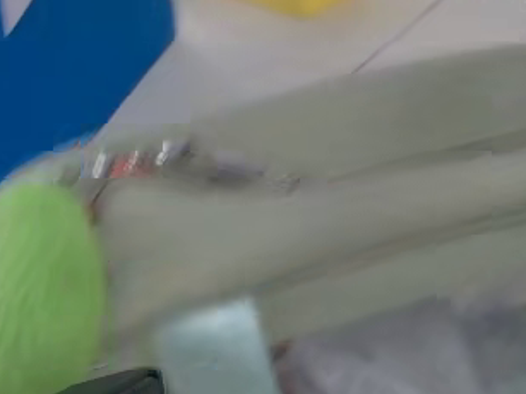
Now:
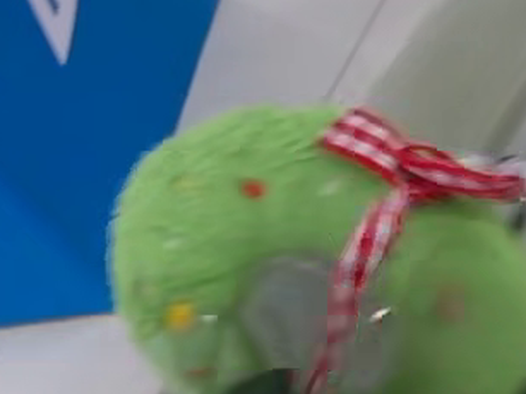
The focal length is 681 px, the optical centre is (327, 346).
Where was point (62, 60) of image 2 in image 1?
[8, 29]
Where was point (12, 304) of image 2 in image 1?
out of view
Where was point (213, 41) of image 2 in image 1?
[154, 76]
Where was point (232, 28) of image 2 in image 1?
[176, 71]
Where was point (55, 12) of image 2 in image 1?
out of view
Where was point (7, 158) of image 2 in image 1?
out of view
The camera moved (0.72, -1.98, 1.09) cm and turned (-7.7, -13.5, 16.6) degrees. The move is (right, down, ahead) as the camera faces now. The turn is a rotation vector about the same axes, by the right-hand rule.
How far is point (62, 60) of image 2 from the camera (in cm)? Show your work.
In image 1: (8, 29)
Lens distortion: too large to triangulate
Depth by eye ≈ 34.2 cm
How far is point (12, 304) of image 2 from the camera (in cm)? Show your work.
In image 1: out of view, so can't triangulate
Depth by eye ≈ 37.4 cm
